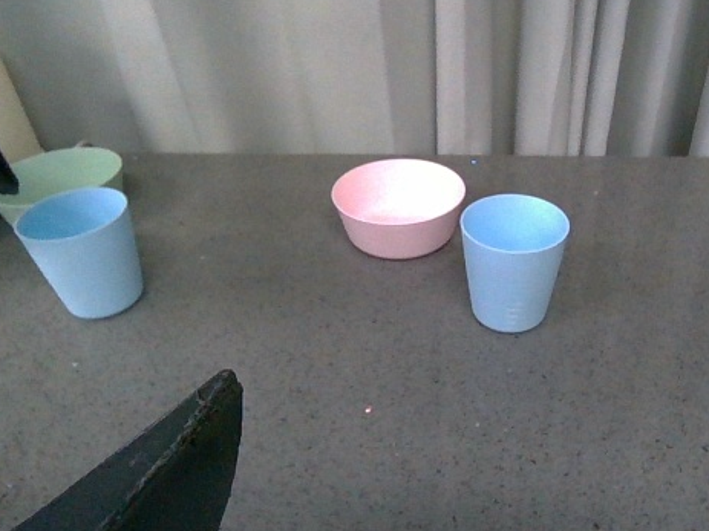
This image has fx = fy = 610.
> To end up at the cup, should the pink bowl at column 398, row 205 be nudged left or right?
right
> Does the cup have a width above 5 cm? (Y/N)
Y
